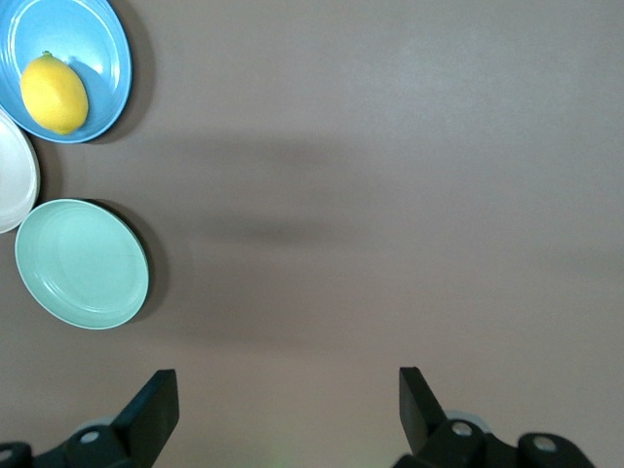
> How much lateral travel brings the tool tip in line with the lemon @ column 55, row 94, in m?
0.281m to the left
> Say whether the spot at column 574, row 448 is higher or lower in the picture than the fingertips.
lower
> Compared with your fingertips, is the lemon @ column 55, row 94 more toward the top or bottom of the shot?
top
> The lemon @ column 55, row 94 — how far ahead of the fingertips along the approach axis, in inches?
~11.3in
